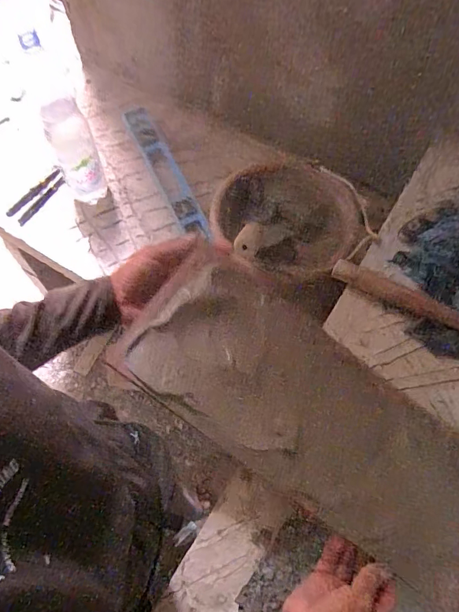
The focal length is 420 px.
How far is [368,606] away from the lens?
408 millimetres

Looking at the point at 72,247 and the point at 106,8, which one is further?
the point at 106,8

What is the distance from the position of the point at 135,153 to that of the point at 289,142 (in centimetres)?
35.6

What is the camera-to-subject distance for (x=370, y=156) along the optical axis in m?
0.945

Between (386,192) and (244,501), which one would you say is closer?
(244,501)

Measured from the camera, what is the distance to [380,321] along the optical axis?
64.2cm

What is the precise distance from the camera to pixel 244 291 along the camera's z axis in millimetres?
504

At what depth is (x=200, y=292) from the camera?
49.1 cm

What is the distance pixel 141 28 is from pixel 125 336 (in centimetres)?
90.0

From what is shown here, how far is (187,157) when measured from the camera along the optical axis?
42.77 inches

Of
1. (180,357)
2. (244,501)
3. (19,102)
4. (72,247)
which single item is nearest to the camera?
(180,357)

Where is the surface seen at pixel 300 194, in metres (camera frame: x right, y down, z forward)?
(0.123, -0.189, 0.830)

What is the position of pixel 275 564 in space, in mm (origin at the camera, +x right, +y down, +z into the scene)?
(57, 327, 478)

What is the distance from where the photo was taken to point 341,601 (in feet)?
1.311

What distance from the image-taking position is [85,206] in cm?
97.4

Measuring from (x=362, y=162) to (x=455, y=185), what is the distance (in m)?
0.239

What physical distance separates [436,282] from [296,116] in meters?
0.524

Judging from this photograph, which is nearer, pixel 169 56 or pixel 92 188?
pixel 92 188

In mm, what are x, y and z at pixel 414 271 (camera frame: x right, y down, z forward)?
(272, -41, 670)

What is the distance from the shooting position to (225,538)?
487mm

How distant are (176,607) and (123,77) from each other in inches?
47.57

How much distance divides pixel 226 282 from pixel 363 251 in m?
0.285

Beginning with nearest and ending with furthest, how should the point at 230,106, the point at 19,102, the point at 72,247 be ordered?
the point at 72,247 < the point at 230,106 < the point at 19,102
